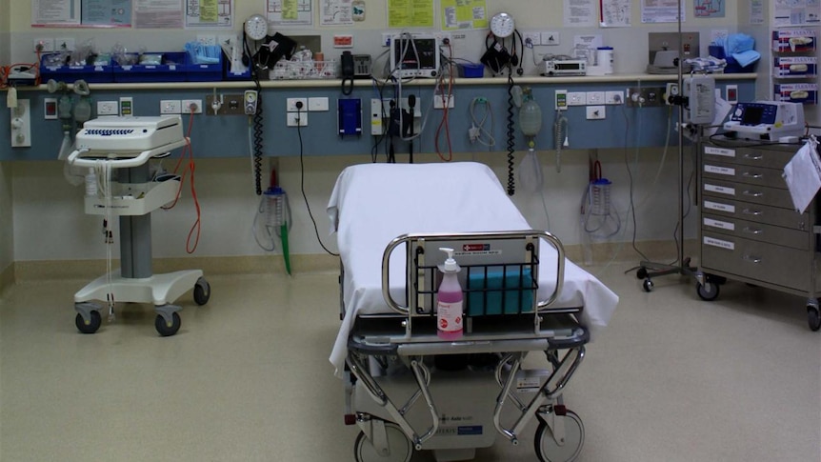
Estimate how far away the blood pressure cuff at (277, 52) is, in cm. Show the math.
Endpoints: (285, 35), (262, 69)
Physical size ≈ 23.1 cm
Apparent size = √((285 − 262)² + (69 − 35)²) = 41 px
Focal length ≈ 940 px
Distance = focal length × physical size ÷ apparent size = 940 × 23.1 ÷ 41 = 529.6 cm
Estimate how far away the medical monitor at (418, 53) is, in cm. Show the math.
Endpoints: (390, 55), (440, 55)
Physical size ≈ 28.2 cm
Apparent size = 440 − 390 = 50 px
Distance = focal length × physical size ÷ apparent size = 940 × 28.2 ÷ 50 = 530.2 cm
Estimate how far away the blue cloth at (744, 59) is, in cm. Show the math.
Endpoints: (734, 60), (760, 54)
Physical size ≈ 15.3 cm
Apparent size = √((760 − 734)² + (60 − 54)²) = 27 px
Distance = focal length × physical size ÷ apparent size = 940 × 15.3 ÷ 27 = 532.7 cm
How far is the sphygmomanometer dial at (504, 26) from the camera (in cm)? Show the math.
Endpoints: (489, 25), (515, 25)
Physical size ≈ 14.8 cm
Apparent size = 515 − 489 = 26 px
Distance = focal length × physical size ÷ apparent size = 940 × 14.8 ÷ 26 = 535.1 cm
